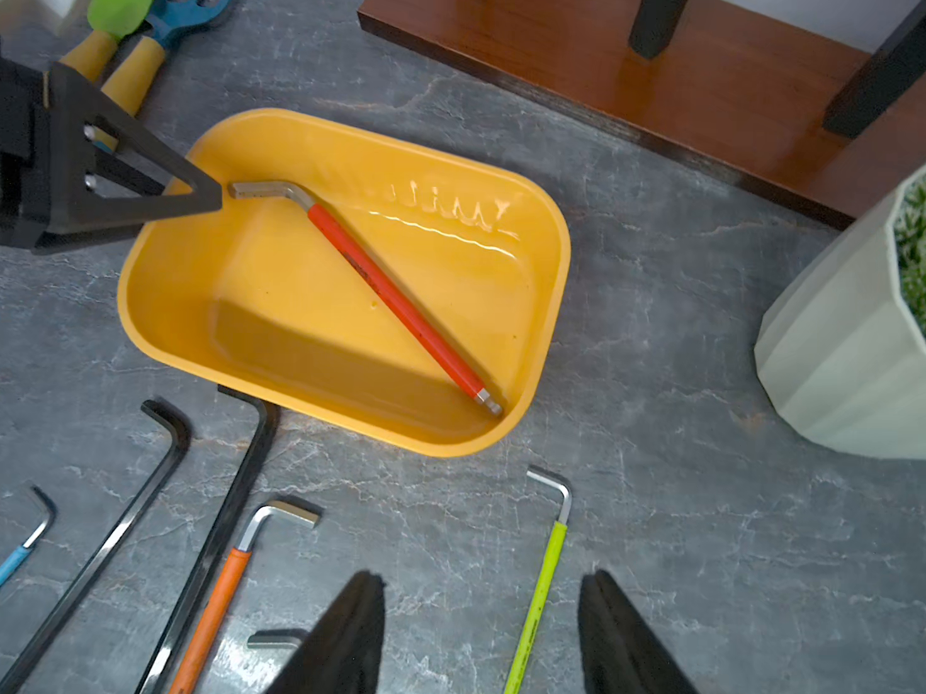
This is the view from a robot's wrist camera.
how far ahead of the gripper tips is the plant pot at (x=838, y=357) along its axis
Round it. about 5 in
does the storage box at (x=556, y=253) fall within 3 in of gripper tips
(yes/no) no
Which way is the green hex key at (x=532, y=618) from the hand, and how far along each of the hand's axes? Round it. right: 1 in / down: 6 in / forward: 4 in
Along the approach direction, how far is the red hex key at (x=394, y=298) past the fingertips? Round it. about 8 in
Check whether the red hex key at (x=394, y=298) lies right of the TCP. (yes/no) no
